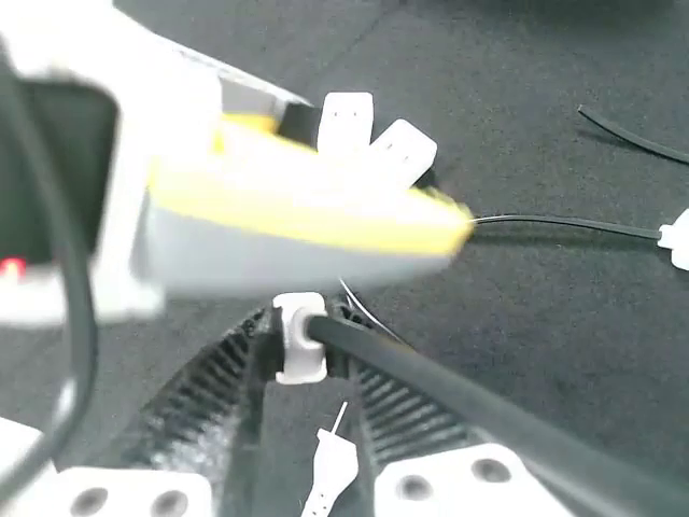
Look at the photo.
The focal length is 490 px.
Estimate depth: the point at (x=575, y=252). Measure in millimetres. Tell me briefly. -> The camera depth at the point at (x=575, y=252) is 252 mm.
Estimate depth: the white plug @ (x=299, y=349). Measure in millimetres. Tell me briefly. -> The camera depth at the white plug @ (x=299, y=349) is 123 mm.
Estimate depth: the point at (x=51, y=131). Measure in millimetres. Tell me briefly. -> The camera depth at the point at (x=51, y=131) is 73 mm.
Estimate depth: the point at (x=596, y=26). Measure in millimetres. Tell me briefly. -> The camera depth at the point at (x=596, y=26) is 339 mm.
Estimate depth: the point at (x=497, y=339). Measure in millimetres. Tell me briefly. -> The camera depth at the point at (x=497, y=339) is 232 mm.
Estimate depth: the point at (x=453, y=335). Measure in millimetres. Tell me briefly. -> The camera depth at the point at (x=453, y=335) is 235 mm.
Estimate depth: the point at (x=333, y=273). Measure in millimetres. Answer in a sentence. -> Looking through the camera, the point at (x=333, y=273) is about 83 mm away.
How much is the distance from the white plug @ (x=299, y=349) to the point at (x=497, y=339) (millimetres)? Answer in a sentence. -> The real-world distance between the white plug @ (x=299, y=349) and the point at (x=497, y=339) is approximately 140 mm.
